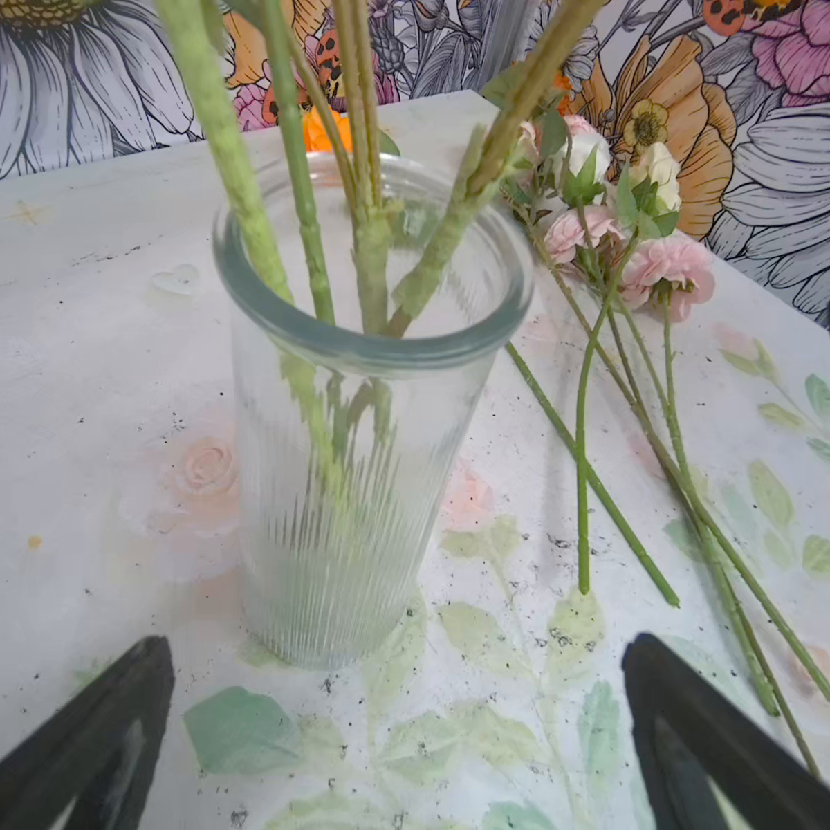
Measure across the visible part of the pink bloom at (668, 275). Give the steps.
Real size: about 7.5 cm
Edges: (628, 263), (713, 289)
Apparent size = sqrt((713 - 628)^2 + (289 - 263)^2) = 89 px
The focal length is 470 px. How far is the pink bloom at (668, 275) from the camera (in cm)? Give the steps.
Distance from the camera = focal length * real size / apparent size = 470 * 7.5 / 89 = 39.6 cm
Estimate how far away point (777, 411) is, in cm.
39.5
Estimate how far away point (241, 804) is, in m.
0.193
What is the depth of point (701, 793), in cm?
8.0
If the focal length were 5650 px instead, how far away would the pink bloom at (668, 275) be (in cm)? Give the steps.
Distance from the camera = focal length * real size / apparent size = 5650 * 7.5 / 89 = 476.1 cm
